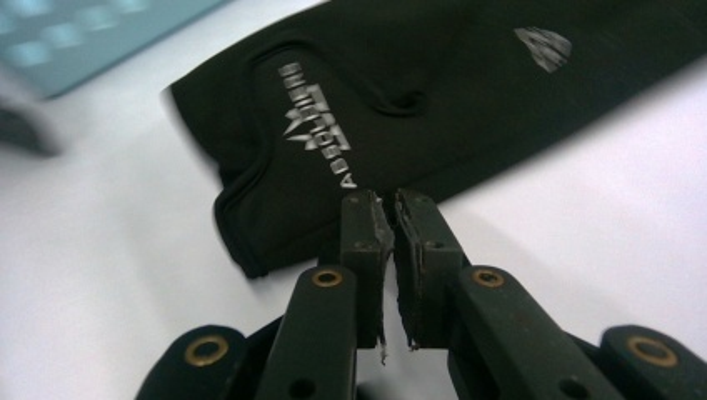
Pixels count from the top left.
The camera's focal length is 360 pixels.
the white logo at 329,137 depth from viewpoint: 11.7 centimetres
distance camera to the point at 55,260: 13.0 centimetres
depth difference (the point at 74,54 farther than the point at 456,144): 4.0 centimetres
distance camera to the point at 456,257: 7.4 centimetres
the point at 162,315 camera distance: 11.6 centimetres
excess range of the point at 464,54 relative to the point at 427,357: 3.7 centimetres
